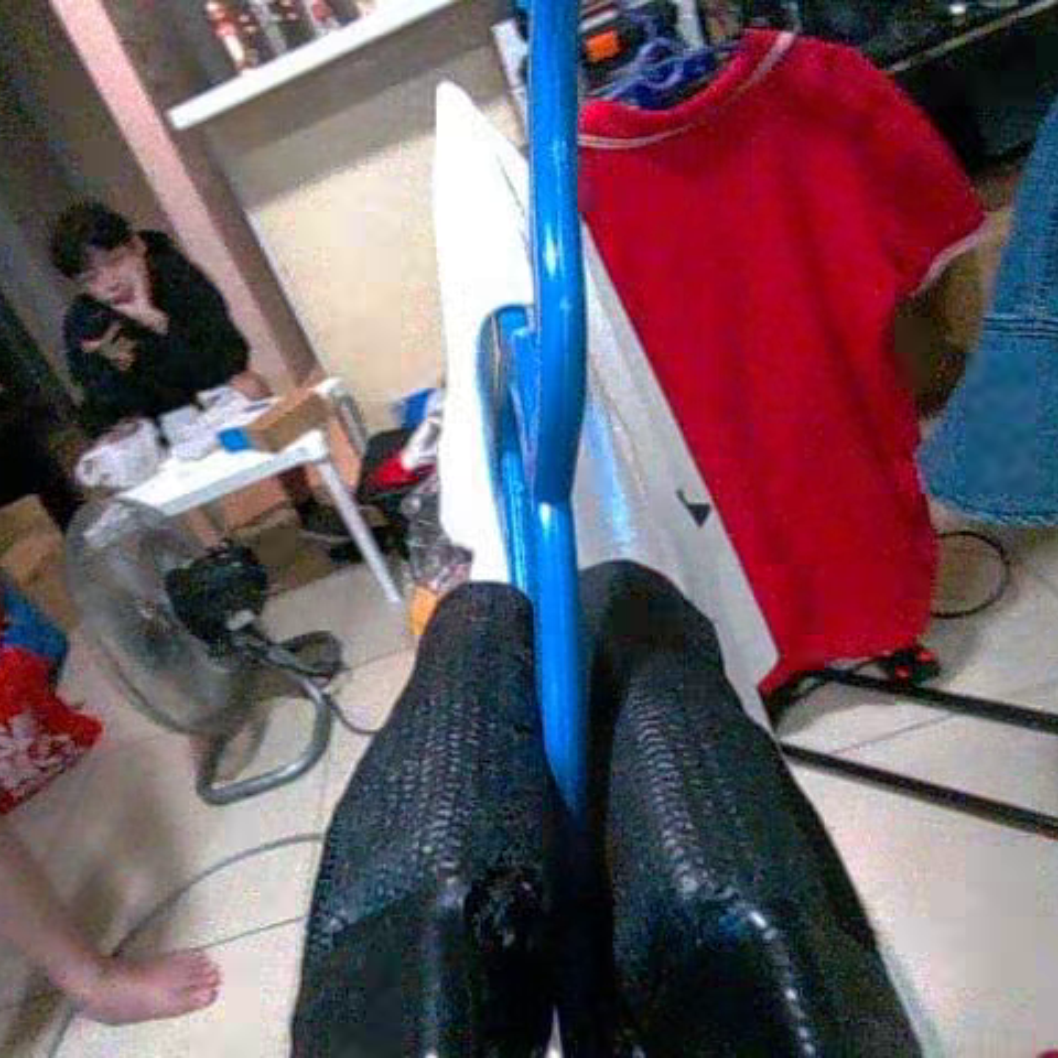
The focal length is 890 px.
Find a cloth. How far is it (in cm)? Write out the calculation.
Location: (768, 214)
Endpoints: (726, 65), (930, 594)
Apparent size = √((930 − 726)² + (594 − 65)²) = 567 px
Actual size ≈ 58.2 cm
Depth = focal length × actual size / apparent size = 890 × 58.2 / 567 = 91.4 cm
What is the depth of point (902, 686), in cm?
103.6
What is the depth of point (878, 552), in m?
0.94
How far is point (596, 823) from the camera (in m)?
0.07
